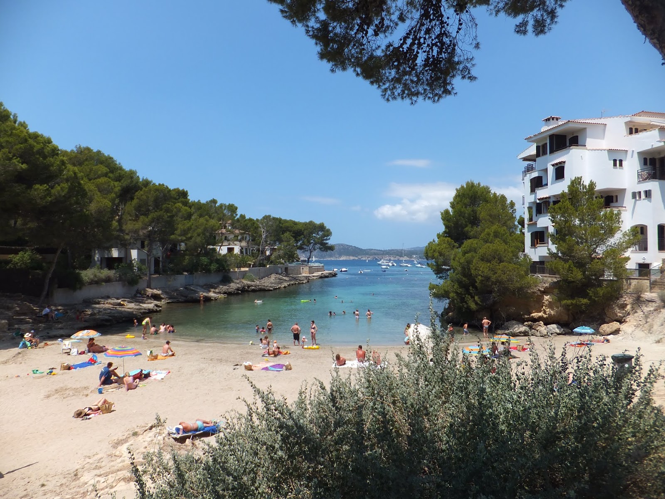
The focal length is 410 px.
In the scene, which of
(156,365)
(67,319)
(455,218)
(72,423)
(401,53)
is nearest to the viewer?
(401,53)

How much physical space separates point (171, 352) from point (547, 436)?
16.9m

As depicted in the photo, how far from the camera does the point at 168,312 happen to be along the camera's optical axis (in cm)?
3459

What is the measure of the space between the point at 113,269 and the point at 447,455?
47.4 metres

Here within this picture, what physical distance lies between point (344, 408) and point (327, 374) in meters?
10.3

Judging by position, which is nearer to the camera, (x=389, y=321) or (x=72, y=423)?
(x=72, y=423)

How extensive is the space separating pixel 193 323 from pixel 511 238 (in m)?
23.1

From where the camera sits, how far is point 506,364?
489 centimetres

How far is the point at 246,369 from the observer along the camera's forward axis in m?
15.2

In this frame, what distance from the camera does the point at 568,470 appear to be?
3586 mm

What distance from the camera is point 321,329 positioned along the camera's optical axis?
2838cm

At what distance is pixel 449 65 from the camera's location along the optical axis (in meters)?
6.85

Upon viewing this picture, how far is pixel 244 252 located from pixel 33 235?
166 ft

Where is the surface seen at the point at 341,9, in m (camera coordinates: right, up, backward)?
(0.13, 3.79, -6.40)

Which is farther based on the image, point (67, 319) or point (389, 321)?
point (389, 321)

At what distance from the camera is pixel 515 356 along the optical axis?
16.6 meters

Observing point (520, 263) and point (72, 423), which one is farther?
point (520, 263)

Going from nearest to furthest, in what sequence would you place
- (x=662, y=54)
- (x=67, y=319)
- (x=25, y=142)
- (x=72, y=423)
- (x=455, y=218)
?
1. (x=662, y=54)
2. (x=72, y=423)
3. (x=25, y=142)
4. (x=67, y=319)
5. (x=455, y=218)

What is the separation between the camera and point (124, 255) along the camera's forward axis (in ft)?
146

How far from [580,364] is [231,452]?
4.67 meters

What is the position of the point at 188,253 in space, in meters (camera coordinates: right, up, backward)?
(-17.55, -0.43, -49.22)

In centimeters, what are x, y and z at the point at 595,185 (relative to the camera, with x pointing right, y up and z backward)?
(1482, 359, -2280)

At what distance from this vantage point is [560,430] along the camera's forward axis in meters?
3.90
